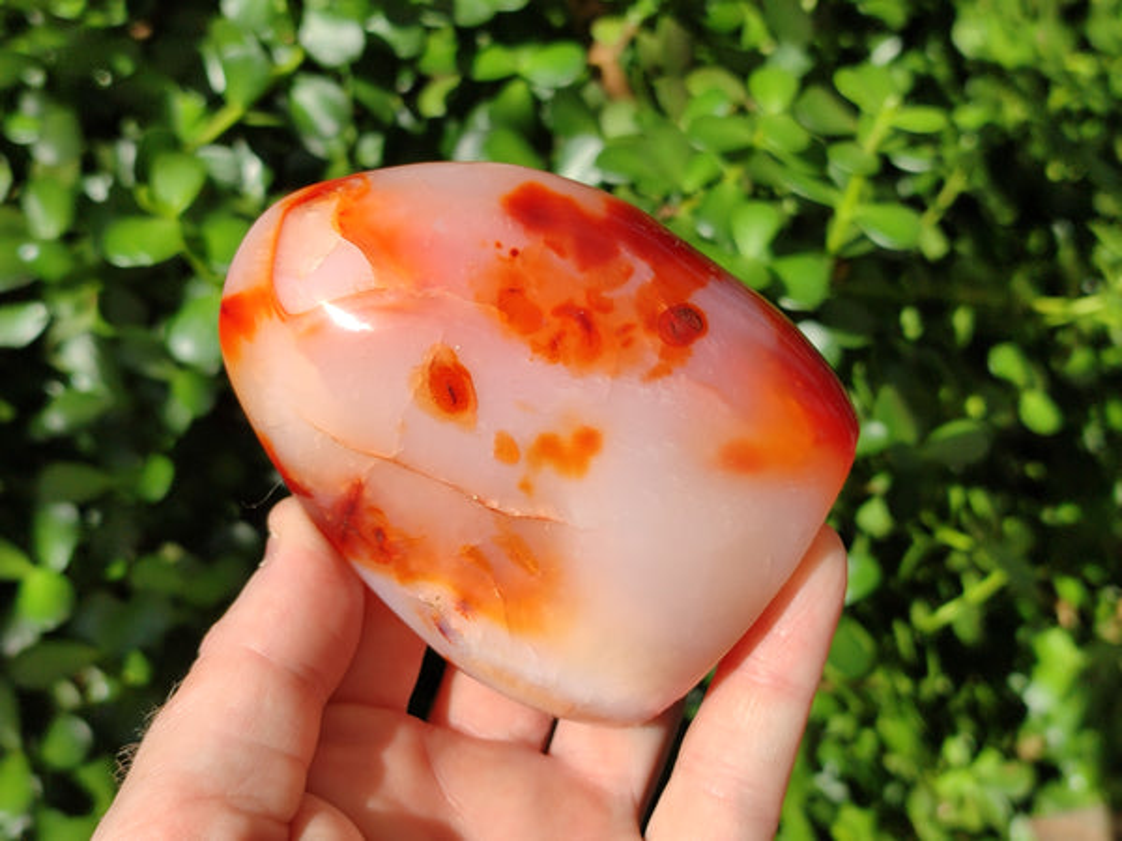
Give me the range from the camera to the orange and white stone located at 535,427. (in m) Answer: Around 0.262m.
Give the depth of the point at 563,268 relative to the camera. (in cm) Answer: Around 26.5cm.
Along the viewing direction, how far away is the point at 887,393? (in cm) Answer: Around 30.5cm.
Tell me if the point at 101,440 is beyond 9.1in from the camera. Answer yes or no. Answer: Yes.
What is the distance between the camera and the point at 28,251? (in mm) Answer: Around 279mm.
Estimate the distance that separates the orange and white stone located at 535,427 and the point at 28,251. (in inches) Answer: Around 3.4in.
